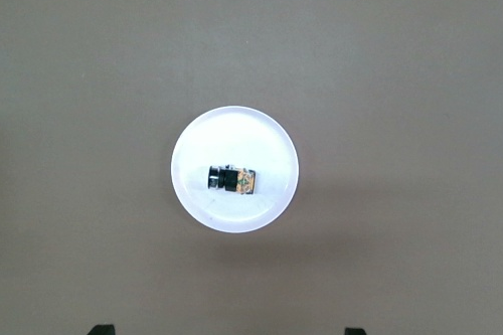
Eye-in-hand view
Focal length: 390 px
For the white plate, the width is 0.19 m.
From the viewpoint of this photo, the orange switch is 0.56 m away.
